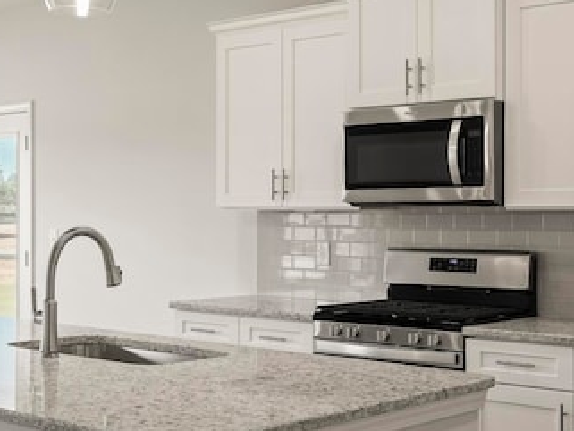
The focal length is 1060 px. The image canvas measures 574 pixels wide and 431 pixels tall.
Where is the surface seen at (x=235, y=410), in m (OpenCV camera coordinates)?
(-0.11, 0.41, 2.21)

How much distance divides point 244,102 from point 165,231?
3.75 ft

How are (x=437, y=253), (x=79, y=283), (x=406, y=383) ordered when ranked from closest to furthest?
1. (x=406, y=383)
2. (x=437, y=253)
3. (x=79, y=283)

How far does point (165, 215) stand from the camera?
5981mm

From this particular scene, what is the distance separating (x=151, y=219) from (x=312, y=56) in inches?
64.9

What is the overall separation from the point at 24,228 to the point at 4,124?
73cm

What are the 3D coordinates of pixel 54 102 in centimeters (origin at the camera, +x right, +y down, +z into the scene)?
(-147, -71, 665)

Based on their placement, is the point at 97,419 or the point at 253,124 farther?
the point at 253,124

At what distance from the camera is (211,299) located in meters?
5.35

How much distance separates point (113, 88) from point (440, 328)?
297 cm

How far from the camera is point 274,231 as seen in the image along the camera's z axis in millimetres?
5476

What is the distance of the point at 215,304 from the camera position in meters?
4.98

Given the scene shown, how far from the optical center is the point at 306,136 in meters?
4.93

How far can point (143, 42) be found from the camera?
610 cm

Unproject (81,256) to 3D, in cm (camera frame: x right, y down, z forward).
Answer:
(-126, 25, 643)

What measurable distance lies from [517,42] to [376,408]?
89.9 inches

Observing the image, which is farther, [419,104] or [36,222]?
[36,222]

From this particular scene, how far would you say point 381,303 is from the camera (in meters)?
4.66

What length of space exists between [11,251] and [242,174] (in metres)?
2.46

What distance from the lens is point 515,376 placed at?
12.9 ft

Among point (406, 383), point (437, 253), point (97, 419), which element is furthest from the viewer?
point (437, 253)

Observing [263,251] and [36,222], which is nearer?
[263,251]

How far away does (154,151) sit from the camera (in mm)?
6045
